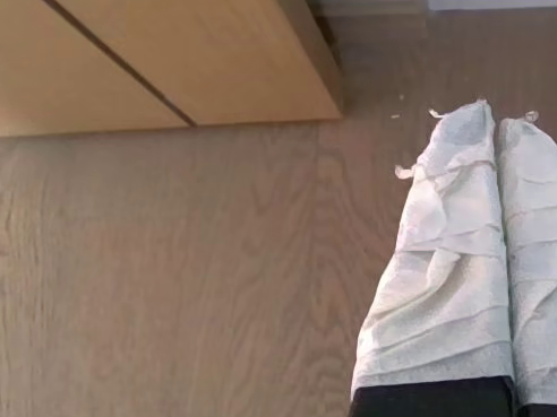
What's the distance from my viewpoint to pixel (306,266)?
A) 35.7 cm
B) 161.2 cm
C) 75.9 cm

C

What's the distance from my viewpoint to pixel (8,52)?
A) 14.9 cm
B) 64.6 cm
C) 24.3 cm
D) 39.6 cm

B

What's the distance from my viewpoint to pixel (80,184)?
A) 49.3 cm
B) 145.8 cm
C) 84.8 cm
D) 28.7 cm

C

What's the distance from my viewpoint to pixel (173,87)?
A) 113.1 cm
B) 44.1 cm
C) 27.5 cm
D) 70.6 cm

D

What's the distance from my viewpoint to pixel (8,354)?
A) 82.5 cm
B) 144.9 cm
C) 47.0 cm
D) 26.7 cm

A

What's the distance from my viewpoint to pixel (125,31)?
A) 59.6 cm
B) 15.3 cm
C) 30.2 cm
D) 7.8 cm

A

